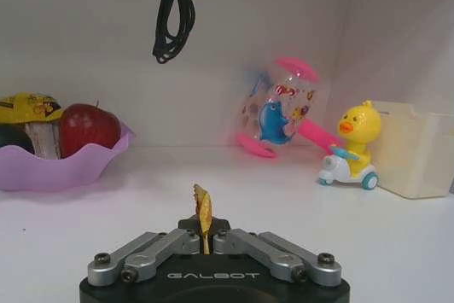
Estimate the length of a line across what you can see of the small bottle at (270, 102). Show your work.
Actual size ≈ 10.1 cm
Edges: (251, 91), (301, 121)
Apparent size = √((301 − 251)² + (121 − 91)²) = 58 px
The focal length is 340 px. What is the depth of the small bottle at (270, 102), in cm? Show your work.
Distance = focal length × actual size ÷ apparent size = 340 × 10.1 ÷ 58 = 59.2 cm
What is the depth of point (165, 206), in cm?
36.2
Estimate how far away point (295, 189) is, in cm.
45.8
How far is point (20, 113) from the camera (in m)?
0.395
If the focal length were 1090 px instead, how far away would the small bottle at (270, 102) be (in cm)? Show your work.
Distance = focal length × actual size ÷ apparent size = 1090 × 10.1 ÷ 58 = 189.8 cm
